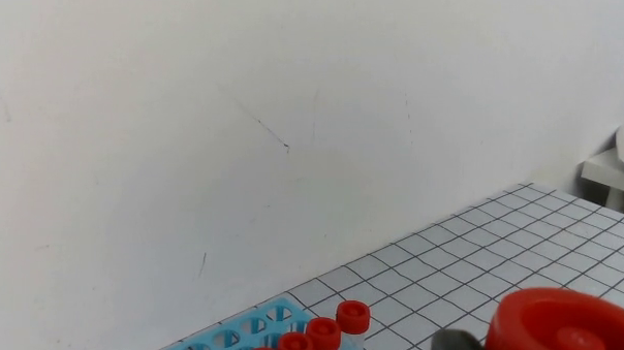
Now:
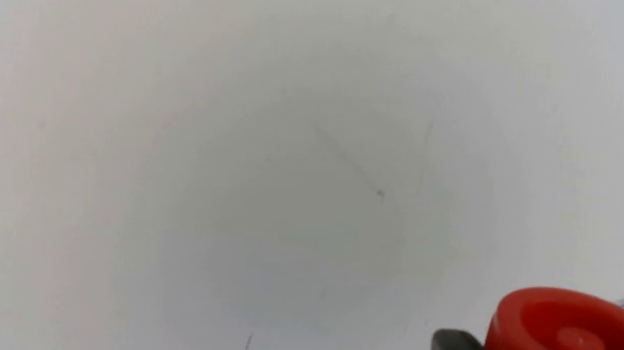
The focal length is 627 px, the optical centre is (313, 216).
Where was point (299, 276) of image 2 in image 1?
[233, 206]
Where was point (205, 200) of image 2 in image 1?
[164, 157]
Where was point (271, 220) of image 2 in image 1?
[210, 167]
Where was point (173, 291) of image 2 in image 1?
[146, 225]
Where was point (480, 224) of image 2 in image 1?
[358, 156]
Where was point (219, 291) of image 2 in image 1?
[178, 222]
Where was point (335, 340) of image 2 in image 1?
[262, 251]
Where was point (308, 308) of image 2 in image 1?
[241, 229]
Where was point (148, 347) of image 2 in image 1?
[132, 267]
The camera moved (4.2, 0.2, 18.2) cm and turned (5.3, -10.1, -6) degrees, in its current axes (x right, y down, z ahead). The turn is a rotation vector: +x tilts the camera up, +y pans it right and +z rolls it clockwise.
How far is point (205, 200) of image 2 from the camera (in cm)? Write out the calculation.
Same point in image 1: (164, 157)
Lens distortion: small
Corrected for the turn = (164, 157) rotated by (-5.3, 10.1, 6) degrees = (281, 207)
Shift in x = 281 - 205 = 76 px
Pixels from centre = 281 - 313 = -32 px
Depth = (focal length * move right - pixels from centre * move ahead) / shift = (627 * 4.2 - (-32) * 18.2) / 76 = (2633.4 - (-582.4)) / 76 = 3215.8 / 76 = 42.3 cm
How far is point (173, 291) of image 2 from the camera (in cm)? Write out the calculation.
Same point in image 1: (146, 225)
Lens distortion: small
Corrected for the turn = (146, 225) rotated by (-5.3, 10.1, 6) degrees = (257, 271)
Shift in x = 257 - 173 = 84 px
Pixels from centre = 257 - 313 = -56 px
Depth = (focal length * move right - pixels from centre * move ahead) / shift = (627 * 4.2 - (-56) * 18.2) / 84 = (2633.4 - (-1019.2)) / 84 = 3652.6 / 84 = 43.5 cm
